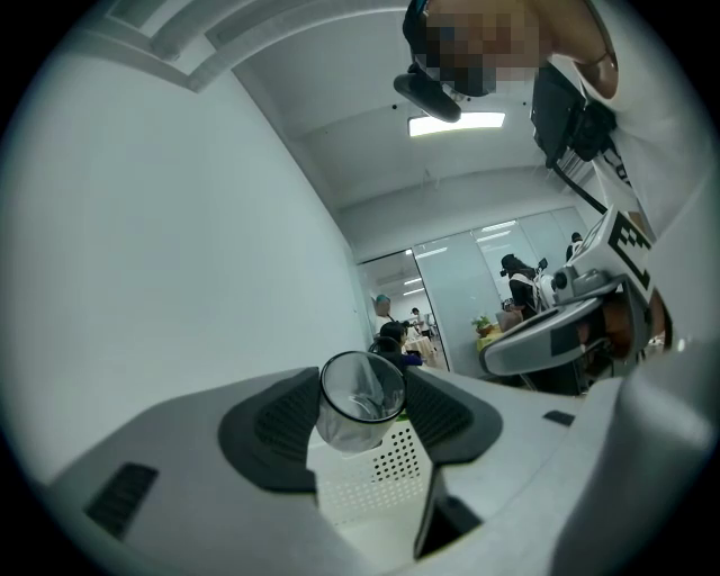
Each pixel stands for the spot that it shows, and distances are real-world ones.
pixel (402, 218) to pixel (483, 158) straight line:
1.85m
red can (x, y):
Not in frame
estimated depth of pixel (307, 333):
0.73m
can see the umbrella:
No
